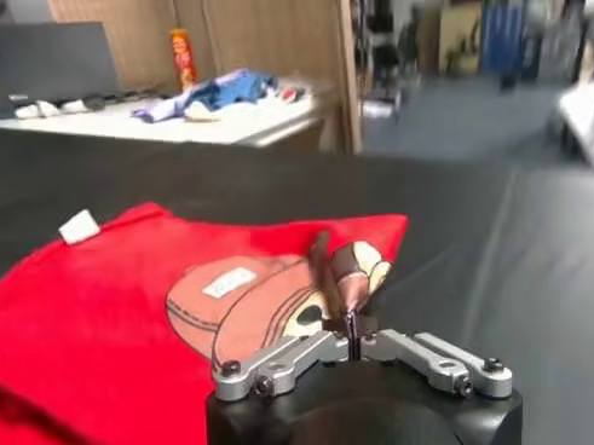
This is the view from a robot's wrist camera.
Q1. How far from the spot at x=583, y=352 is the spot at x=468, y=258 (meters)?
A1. 0.10 m

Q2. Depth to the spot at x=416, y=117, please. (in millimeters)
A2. 3223 mm

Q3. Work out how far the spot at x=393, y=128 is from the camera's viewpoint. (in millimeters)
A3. 3122 mm

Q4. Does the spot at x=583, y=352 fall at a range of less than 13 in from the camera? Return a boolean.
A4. true

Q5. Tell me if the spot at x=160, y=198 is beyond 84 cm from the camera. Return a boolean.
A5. false

